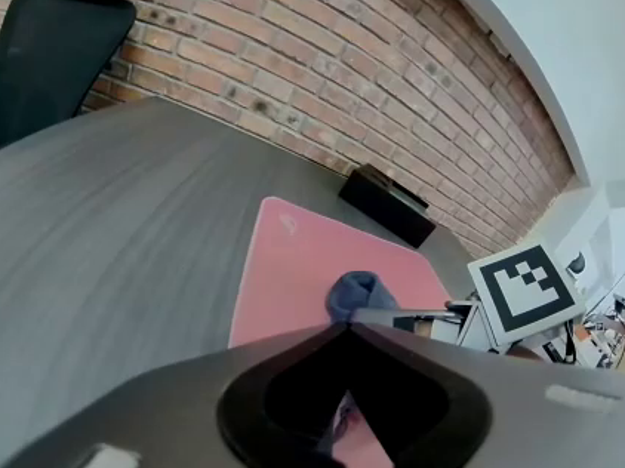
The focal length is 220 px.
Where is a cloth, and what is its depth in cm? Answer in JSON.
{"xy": [354, 291], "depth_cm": 23.5}
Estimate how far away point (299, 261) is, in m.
0.295
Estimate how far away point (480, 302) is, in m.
0.132
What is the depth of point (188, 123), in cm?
44.9
